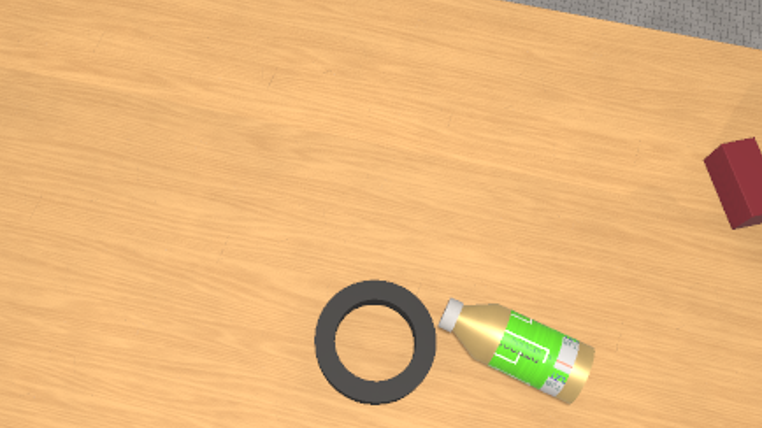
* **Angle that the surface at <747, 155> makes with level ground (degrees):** 0
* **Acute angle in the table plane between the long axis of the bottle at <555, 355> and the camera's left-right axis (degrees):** 25
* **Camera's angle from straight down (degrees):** 19
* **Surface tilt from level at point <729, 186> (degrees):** 89
